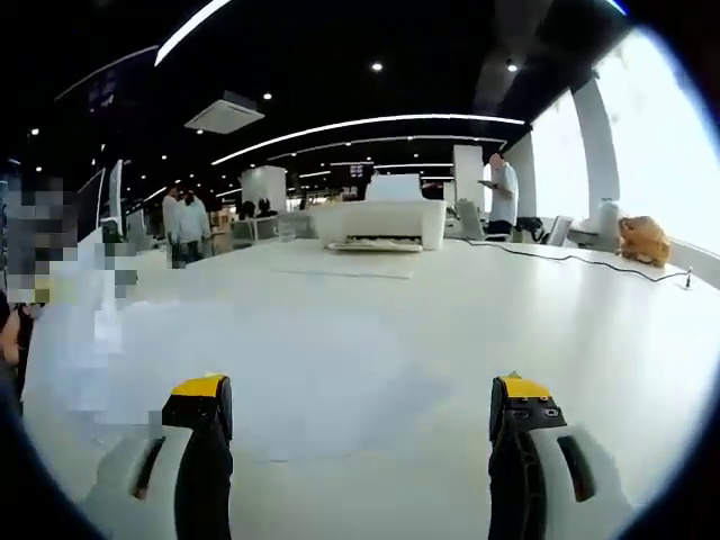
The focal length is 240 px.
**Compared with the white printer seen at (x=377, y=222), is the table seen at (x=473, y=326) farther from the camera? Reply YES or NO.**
NO

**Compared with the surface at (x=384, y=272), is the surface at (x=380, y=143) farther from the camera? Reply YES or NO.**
YES

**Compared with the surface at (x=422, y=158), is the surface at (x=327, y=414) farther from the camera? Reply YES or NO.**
NO

